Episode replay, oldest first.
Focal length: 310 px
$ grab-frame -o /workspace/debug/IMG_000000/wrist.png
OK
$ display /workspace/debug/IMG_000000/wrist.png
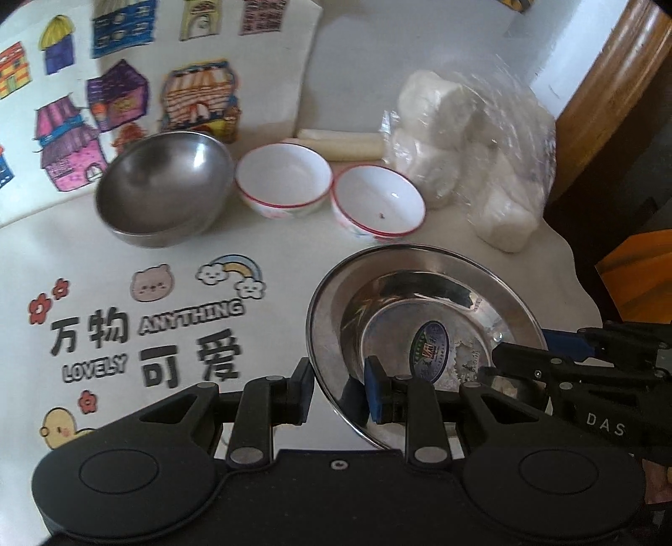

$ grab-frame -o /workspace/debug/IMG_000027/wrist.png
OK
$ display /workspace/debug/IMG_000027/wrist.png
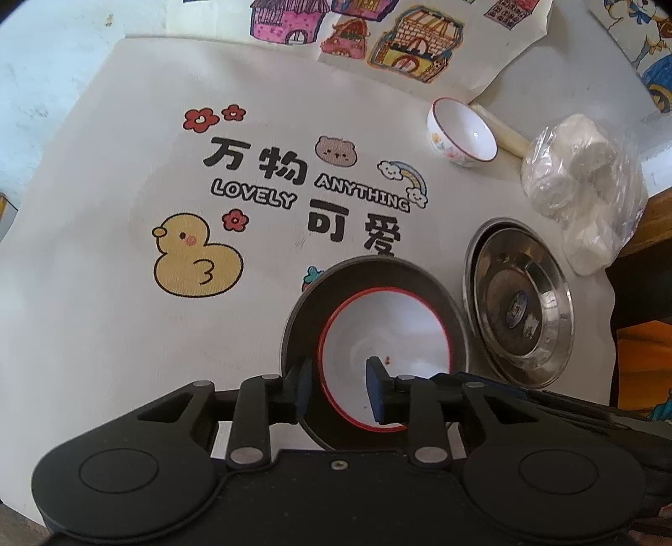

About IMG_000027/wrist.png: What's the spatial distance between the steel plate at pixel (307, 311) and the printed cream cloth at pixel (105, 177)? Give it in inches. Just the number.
7.8
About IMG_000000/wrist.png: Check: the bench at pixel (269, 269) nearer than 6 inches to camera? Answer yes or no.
No
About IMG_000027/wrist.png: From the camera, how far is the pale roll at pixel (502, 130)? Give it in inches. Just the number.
13.2
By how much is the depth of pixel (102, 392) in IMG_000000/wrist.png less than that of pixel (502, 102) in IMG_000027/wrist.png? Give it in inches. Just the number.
5.4
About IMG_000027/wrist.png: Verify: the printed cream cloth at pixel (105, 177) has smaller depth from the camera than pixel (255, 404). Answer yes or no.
No
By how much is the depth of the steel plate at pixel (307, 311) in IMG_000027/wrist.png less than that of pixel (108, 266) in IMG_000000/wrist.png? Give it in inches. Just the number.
2.6
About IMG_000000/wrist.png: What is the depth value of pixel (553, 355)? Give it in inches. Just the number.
5.3
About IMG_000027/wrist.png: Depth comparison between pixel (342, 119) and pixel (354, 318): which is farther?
pixel (342, 119)
